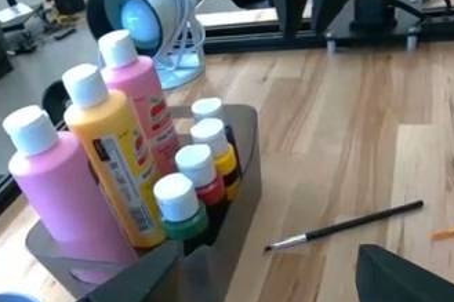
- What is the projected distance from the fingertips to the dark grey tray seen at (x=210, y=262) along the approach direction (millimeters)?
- approximately 172 millimeters
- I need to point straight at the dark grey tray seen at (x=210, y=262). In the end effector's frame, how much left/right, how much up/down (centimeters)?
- 2.4 centimeters to the left, 9.3 centimeters down
